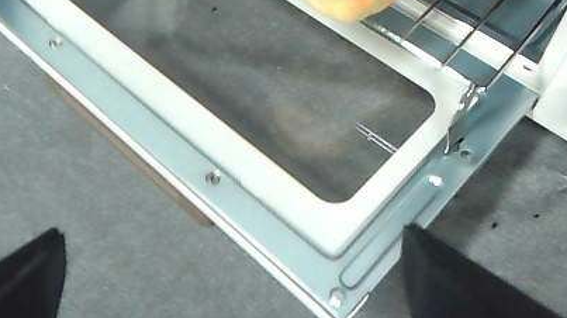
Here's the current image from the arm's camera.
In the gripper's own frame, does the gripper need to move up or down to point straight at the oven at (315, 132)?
down
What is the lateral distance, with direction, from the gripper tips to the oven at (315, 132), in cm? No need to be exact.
right by 5
